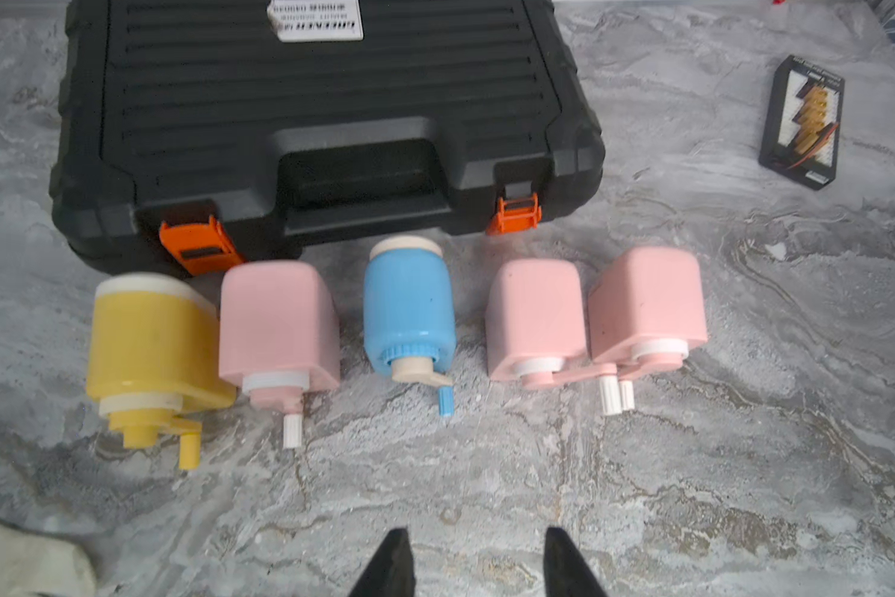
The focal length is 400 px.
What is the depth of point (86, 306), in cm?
29.1
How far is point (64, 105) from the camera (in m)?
0.26
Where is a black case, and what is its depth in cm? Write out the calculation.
Location: (322, 107)
Edge pixels: (60, 130), (602, 130)
Size in the image = 602 - 60 = 542 px
Actual size ≈ 35.8 cm
Distance from the camera = focal length × actual size / size in the image = 400 × 35.8 / 542 = 26.4 cm
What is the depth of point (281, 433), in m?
0.28
